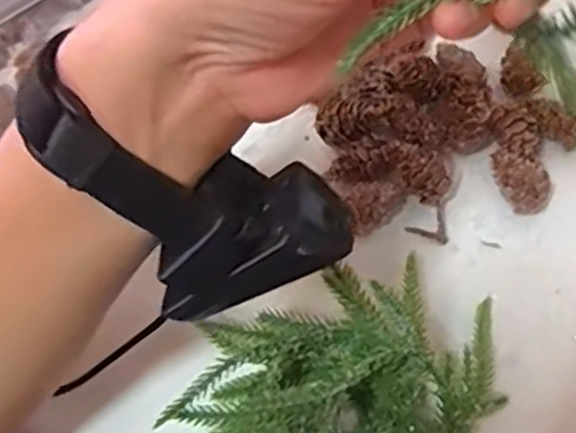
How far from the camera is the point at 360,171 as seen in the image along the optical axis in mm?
363

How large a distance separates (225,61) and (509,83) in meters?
0.217

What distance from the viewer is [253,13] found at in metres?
0.186

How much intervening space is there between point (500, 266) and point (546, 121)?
78 millimetres

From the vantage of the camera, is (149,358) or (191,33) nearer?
(191,33)

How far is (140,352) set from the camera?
0.359m

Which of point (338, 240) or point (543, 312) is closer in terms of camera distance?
point (338, 240)

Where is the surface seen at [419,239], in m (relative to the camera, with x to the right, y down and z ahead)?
(0.066, 0.012, 0.361)

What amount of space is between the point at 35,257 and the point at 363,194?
0.517 ft

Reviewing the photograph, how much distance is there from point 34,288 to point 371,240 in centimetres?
16.7

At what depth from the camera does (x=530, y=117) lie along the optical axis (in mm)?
355

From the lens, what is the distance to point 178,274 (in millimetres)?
237

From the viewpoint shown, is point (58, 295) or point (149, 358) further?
point (149, 358)

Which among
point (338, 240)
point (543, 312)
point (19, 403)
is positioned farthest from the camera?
point (543, 312)

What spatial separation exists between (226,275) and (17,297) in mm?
67

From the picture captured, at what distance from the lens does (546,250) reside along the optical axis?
35.1cm

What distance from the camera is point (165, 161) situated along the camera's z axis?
22.5cm

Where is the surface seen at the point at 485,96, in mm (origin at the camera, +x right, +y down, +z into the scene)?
(103, -63, 369)

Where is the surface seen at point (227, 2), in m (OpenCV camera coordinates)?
(-0.015, -0.053, 0.184)

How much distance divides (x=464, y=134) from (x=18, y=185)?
0.682 ft

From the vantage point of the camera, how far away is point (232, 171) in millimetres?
243

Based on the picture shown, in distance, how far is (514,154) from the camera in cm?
34.9

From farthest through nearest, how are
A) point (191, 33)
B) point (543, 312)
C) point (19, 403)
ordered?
point (543, 312) > point (19, 403) > point (191, 33)
